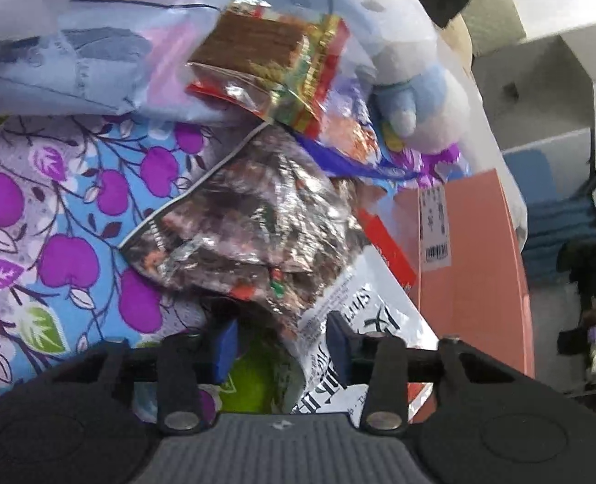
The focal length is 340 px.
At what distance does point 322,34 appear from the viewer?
0.187m

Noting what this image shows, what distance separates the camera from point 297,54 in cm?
18.1

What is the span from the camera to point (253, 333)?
0.528ft

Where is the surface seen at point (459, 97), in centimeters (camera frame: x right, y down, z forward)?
(18.3, -16.1, 33.1)

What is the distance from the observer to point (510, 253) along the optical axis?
9.64 inches

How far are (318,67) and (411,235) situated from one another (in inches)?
7.51

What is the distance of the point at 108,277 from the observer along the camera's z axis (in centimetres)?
11.4

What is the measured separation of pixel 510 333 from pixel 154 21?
301mm

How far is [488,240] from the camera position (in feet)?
0.866

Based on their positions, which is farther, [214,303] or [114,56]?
[214,303]

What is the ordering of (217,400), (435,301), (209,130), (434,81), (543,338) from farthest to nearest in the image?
1. (543,338)
2. (434,81)
3. (435,301)
4. (209,130)
5. (217,400)

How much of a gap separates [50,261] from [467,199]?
0.322m

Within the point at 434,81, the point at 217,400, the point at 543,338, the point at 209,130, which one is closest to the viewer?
the point at 217,400

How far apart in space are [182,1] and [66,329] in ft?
0.557

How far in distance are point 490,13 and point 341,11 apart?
1920 mm

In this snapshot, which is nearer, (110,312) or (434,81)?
(110,312)

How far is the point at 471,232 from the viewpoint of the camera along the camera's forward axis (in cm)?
27.9

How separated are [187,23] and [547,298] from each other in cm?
270.4

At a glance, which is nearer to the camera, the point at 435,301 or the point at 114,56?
the point at 114,56

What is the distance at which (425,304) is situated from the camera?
277mm

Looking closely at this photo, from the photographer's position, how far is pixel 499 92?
1.829 meters

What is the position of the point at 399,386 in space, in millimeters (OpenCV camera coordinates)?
(24, 34, 74)

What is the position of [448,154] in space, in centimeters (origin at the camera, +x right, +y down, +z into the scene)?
(23.5, -13.6, 48.8)
